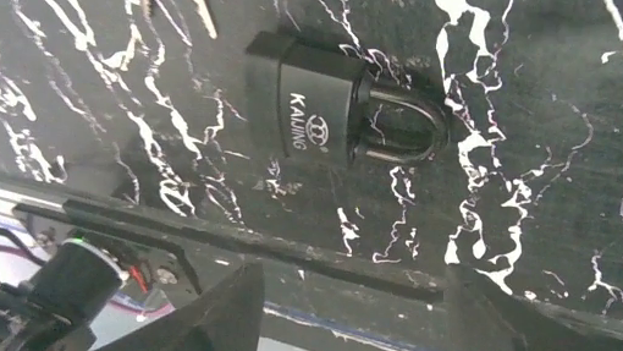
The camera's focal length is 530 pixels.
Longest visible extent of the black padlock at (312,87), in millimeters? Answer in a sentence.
In real life, the black padlock at (312,87) is about 89 mm long.
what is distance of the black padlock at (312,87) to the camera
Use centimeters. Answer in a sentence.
The black padlock at (312,87) has a depth from the camera of 21.5 cm.
